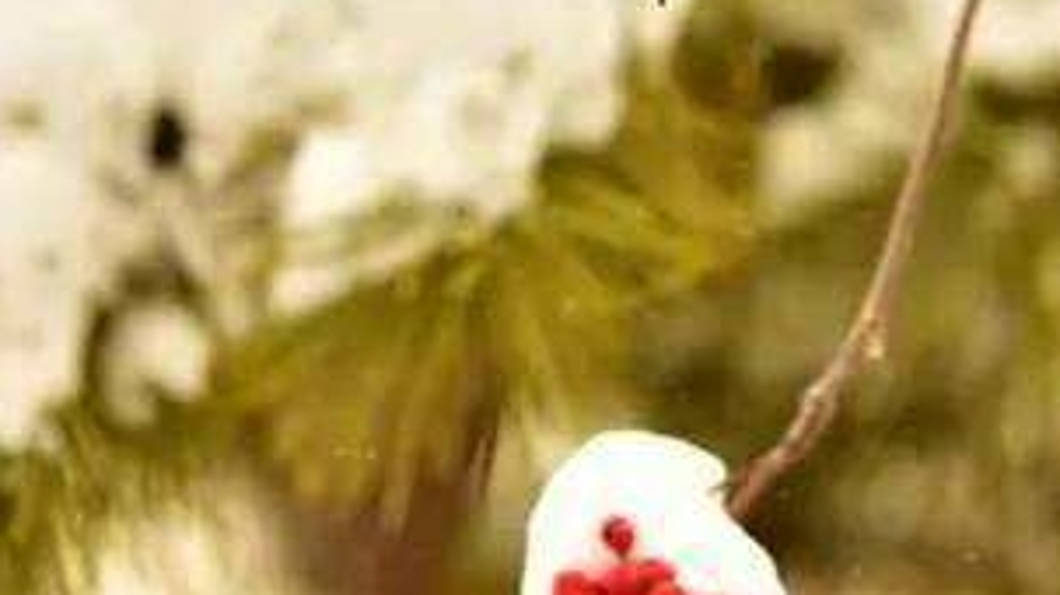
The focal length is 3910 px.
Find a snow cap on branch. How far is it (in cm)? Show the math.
Pixel: (655, 519)
Edges: (543, 491), (774, 565)
Apparent size = sqrt((774 - 543)**2 + (565 - 491)**2) = 243 px
Physical size ~ 5.0 cm
Depth = focal length * physical size / apparent size = 3910 * 5.0 / 243 = 80.5 cm
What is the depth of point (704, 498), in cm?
81.0
